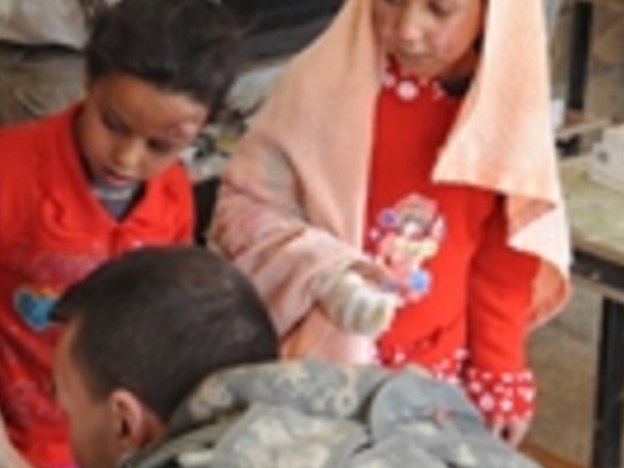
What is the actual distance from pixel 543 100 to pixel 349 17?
298 mm

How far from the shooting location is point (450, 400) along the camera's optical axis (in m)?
1.63

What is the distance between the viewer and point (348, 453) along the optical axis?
1488 millimetres

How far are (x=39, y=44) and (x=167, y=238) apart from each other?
108cm

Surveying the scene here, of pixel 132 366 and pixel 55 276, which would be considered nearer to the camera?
pixel 132 366

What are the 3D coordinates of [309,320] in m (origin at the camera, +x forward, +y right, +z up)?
(2.36, 0.00, -0.12)

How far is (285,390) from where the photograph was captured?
154 centimetres

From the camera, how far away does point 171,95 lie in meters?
2.39

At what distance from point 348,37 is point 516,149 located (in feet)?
0.97

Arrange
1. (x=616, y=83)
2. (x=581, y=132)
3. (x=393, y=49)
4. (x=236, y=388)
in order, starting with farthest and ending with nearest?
(x=616, y=83)
(x=581, y=132)
(x=393, y=49)
(x=236, y=388)

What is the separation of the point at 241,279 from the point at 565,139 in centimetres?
271

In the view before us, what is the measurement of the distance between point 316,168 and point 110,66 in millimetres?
323

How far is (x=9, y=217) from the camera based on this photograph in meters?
2.44

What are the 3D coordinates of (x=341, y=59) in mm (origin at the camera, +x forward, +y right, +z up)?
(2476, 40, 244)

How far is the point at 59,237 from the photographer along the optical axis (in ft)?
7.99

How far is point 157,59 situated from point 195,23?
9cm

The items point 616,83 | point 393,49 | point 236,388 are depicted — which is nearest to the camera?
point 236,388

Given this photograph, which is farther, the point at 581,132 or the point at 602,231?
the point at 581,132

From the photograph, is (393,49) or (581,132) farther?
(581,132)

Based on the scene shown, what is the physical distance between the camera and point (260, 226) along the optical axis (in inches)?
97.0

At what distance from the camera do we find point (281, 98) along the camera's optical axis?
2566 millimetres

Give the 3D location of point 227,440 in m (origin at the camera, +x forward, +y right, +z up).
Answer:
(1.47, -0.07, -0.17)

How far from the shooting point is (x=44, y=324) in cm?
245
